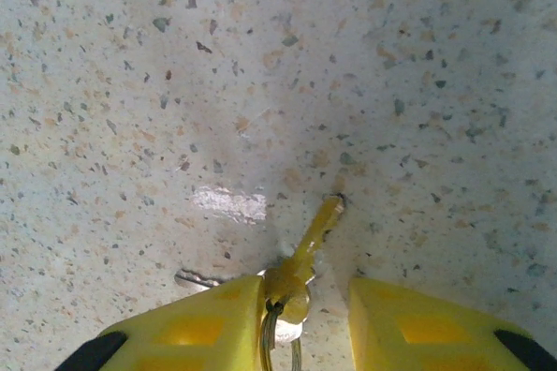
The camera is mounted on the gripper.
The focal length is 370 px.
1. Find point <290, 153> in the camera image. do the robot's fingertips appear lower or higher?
lower
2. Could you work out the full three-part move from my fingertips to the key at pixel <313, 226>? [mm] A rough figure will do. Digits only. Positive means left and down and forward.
[-2, -18, 4]
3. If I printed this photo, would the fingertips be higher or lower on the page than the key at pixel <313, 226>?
lower
